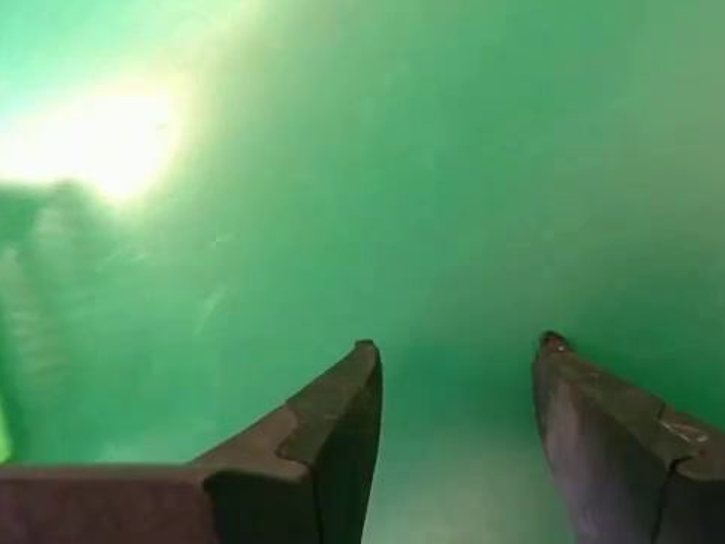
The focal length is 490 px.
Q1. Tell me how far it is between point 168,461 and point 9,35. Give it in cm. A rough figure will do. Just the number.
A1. 18

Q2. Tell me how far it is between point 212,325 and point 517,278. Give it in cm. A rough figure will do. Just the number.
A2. 10

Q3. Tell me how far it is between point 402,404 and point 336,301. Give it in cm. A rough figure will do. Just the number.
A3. 3

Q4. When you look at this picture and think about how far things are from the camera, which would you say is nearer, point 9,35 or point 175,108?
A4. point 175,108

